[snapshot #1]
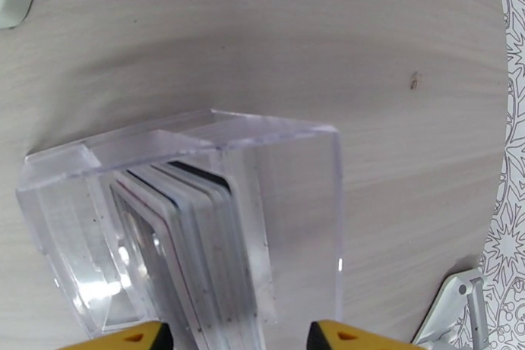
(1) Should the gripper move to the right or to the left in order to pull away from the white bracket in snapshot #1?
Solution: left
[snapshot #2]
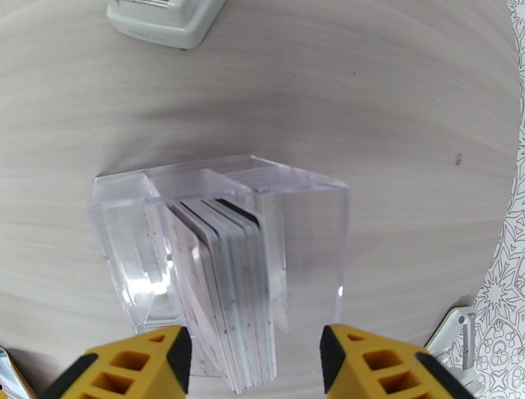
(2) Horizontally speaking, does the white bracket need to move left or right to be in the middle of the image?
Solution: right
